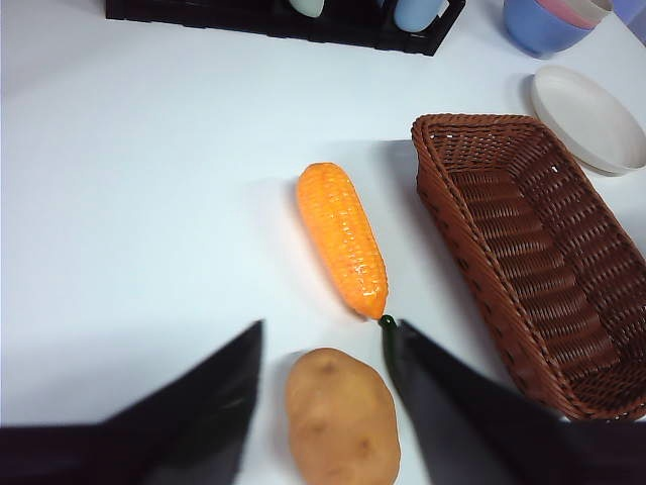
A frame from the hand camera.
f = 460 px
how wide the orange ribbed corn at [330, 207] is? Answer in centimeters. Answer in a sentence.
The span of the orange ribbed corn at [330, 207] from edge to edge is 4.2 cm.
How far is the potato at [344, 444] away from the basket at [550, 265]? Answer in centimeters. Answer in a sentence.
The Euclidean distance from the potato at [344, 444] to the basket at [550, 265] measures 30.5 cm.
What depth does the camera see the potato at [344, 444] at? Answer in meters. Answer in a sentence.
The camera sees the potato at [344, 444] at a depth of 0.238 m.
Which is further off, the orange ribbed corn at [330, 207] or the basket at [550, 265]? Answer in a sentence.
Between the basket at [550, 265] and the orange ribbed corn at [330, 207], the one that lies farther from the camera is the basket.
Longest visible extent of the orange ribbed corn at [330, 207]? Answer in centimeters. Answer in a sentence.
End to end, the orange ribbed corn at [330, 207] spans about 13.2 cm.
